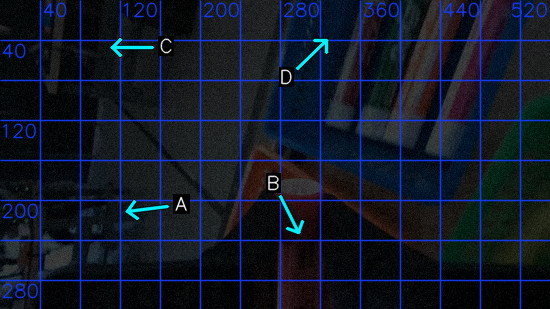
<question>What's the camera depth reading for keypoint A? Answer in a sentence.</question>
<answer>The camera is separated from keypoint A by 2.84m.</answer>
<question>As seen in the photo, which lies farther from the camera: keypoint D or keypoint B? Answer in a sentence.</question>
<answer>Checking keypoint D against keypoint B, the farther from the camera turns out to be keypoint D.</answer>
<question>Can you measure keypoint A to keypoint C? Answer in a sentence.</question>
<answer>As the crow flies, keypoint A to keypoint C is 1.61m.</answer>
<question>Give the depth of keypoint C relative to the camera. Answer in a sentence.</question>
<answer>The range from the camera to keypoint C is 2.10m.</answer>
